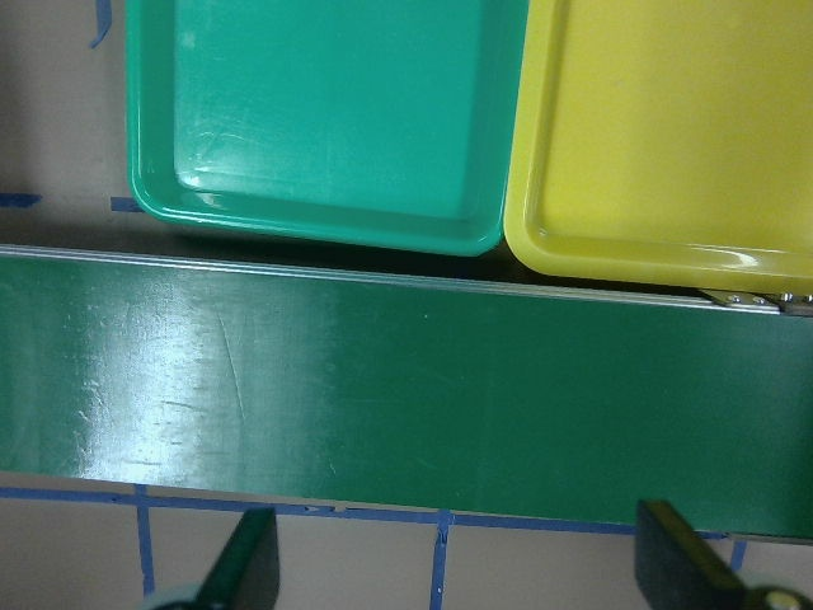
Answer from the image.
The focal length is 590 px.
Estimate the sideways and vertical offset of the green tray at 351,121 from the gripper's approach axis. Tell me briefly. The gripper should go 2.0 inches left and 6.0 inches up.
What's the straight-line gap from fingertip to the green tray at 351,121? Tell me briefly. Approximately 11.7 inches.
